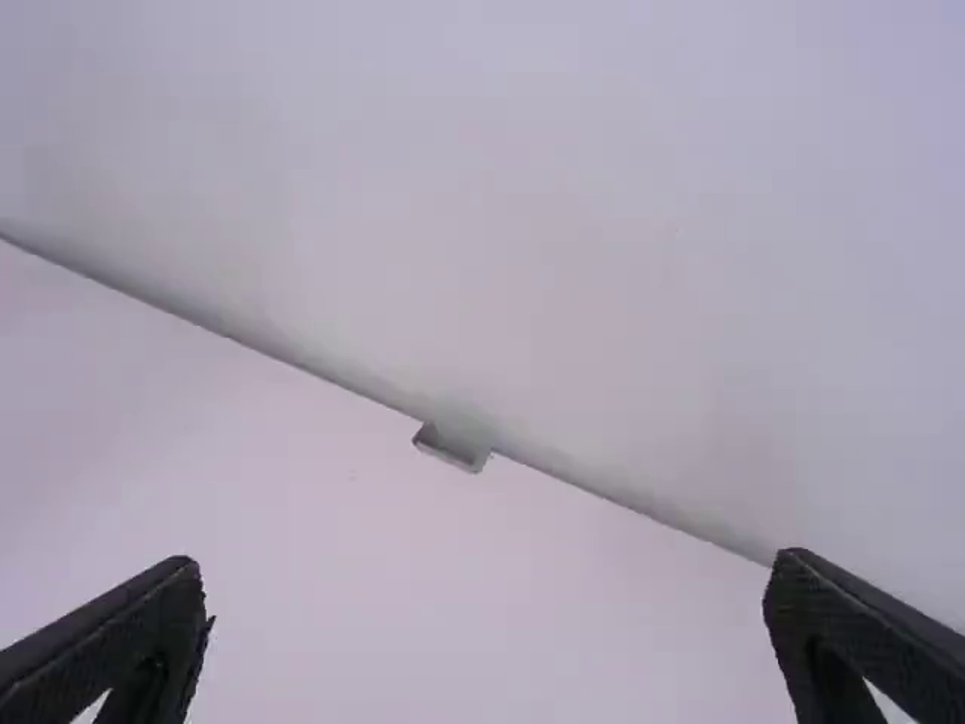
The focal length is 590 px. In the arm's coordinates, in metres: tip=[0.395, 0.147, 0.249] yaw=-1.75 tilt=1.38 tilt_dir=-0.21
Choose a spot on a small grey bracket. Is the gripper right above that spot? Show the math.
Small grey bracket: pixel (453, 448)
Where the gripper would land: below the image
Gap right in the image ≈ 0.012 m
Gap up in the image ≈ 0.319 m
Image right, in the arm's axes = (cos(yaw), sin(yaw)) = (cos(-1.75), sin(-1.75)) = (-0.178, -0.984)
Image up, in the arm's axes = (-sin(yaw), cos(yaw)) = (0.984, -0.178)
Move = gap right · image right + gap up · image up = 0.012 · (-0.178, -0.984) + 0.319 · (0.984, -0.178) = (0.312, -0.069) m
Goal = tip + move = (0.395, 0.147) + (0.312, -0.069) = (0.707, 0.078) m
Distance to move = √(0.312² + (-0.069)²) = 0.320 m
Lined up (within 0.02 m)? 0.320 ≥ 0.02, so no
